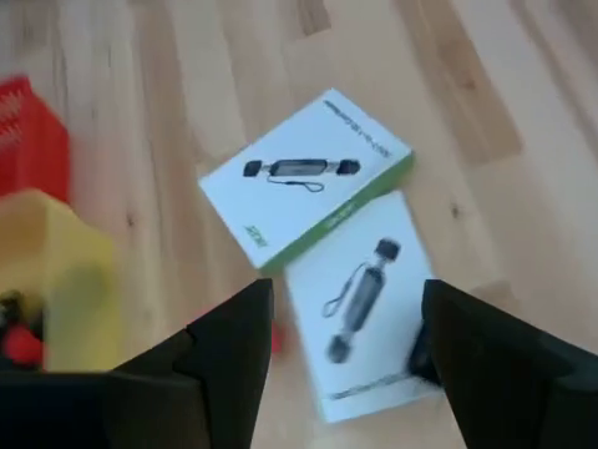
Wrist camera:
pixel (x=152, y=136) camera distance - 33 cm
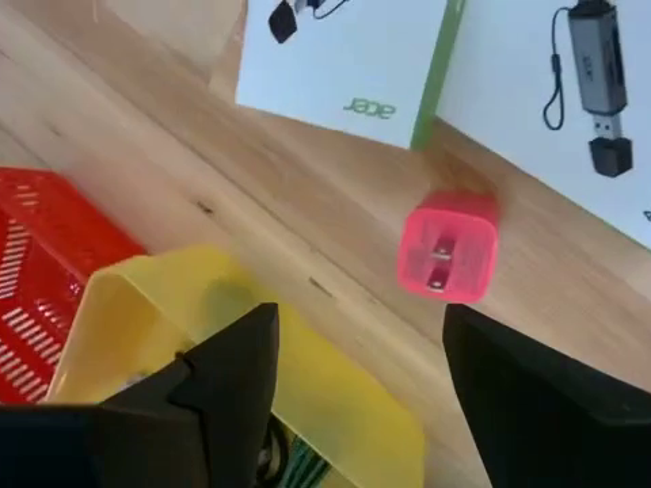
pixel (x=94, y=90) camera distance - 25 cm
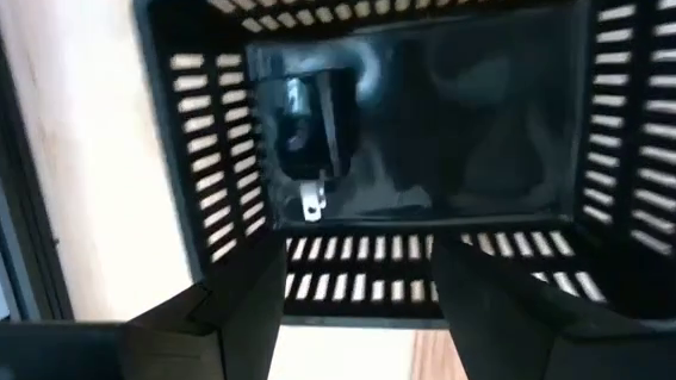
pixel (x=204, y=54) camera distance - 13 cm
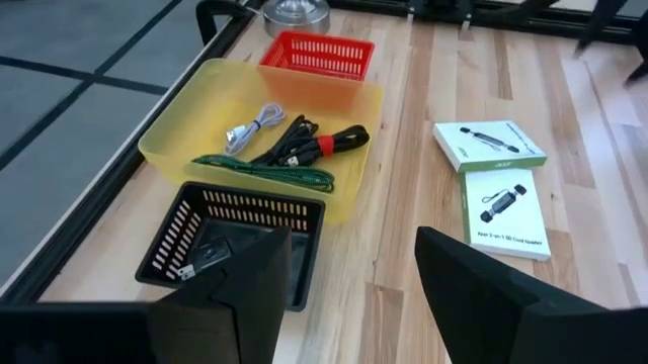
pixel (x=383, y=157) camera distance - 44 cm
